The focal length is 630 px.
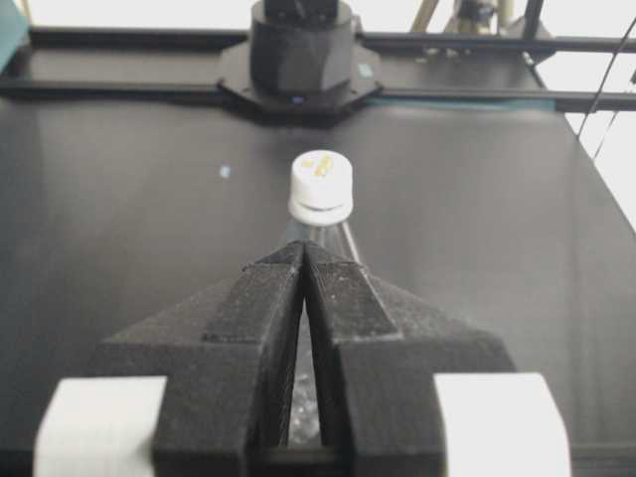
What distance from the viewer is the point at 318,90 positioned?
0.669 m

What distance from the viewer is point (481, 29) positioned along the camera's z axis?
87.4cm
